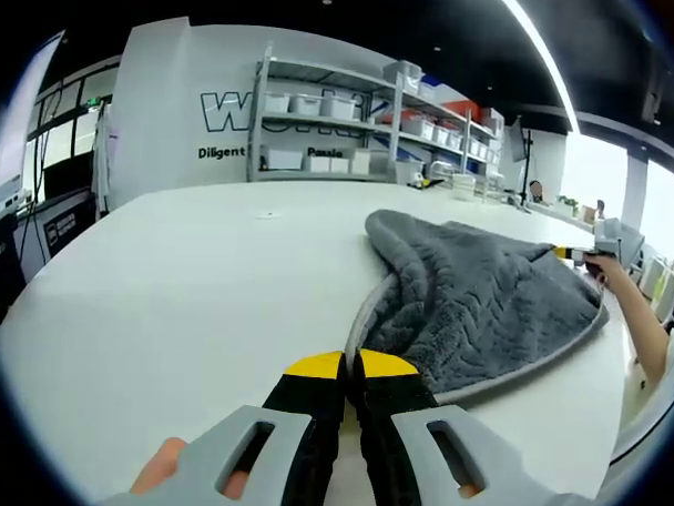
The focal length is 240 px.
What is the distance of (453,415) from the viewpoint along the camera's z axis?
61 mm

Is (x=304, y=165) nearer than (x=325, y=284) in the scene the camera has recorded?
No

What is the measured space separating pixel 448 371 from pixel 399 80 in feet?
9.311

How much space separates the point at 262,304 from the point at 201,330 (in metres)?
0.058

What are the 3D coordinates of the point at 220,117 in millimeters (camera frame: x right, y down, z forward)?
(-1263, -1424, 1969)

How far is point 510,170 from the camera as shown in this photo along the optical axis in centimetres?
432.1

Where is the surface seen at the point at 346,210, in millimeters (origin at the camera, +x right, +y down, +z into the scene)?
(22, -99, 542)

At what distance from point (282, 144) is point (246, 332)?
2.669m

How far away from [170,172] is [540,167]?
284.19 inches

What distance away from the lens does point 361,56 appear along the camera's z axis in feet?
7.677

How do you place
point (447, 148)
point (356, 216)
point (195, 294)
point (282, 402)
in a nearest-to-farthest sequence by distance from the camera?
point (282, 402)
point (195, 294)
point (356, 216)
point (447, 148)

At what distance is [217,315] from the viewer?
167 millimetres

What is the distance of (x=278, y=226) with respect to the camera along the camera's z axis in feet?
1.267

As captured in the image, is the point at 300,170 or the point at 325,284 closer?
the point at 325,284

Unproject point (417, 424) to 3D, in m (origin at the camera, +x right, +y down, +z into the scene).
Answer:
(0.026, 0.058, 0.060)

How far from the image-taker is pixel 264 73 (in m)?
1.524

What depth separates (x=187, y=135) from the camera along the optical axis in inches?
73.82

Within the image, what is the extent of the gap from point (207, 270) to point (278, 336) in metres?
0.132

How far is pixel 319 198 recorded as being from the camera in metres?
0.671

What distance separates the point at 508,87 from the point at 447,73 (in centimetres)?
127.1

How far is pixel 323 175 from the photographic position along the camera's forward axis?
2313 mm

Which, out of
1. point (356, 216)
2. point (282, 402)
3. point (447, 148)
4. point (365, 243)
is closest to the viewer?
point (282, 402)

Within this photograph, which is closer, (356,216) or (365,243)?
(365,243)
